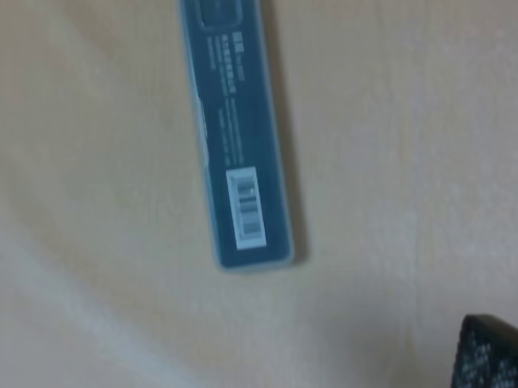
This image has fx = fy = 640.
> In the approach direction, what's the distance between the fingertips and the grey-blue case located at (221, 15)? Roughly is fine. Tell me briefly.
I'd say 7 inches.
> In image space from the wrist cam, does the gripper go up or down toward the grey-blue case located at (221, 15)? Tell me briefly.
Go up.
